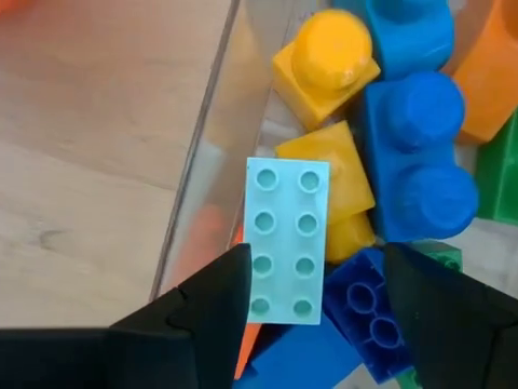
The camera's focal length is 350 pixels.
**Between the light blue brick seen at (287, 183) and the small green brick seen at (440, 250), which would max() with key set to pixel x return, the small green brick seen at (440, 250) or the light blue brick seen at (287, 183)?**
the small green brick

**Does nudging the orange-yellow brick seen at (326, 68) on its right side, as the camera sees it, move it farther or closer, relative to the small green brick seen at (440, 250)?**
farther

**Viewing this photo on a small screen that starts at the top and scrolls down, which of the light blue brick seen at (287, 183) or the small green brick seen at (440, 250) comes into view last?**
the small green brick

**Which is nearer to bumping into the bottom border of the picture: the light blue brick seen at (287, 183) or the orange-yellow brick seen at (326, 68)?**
the light blue brick

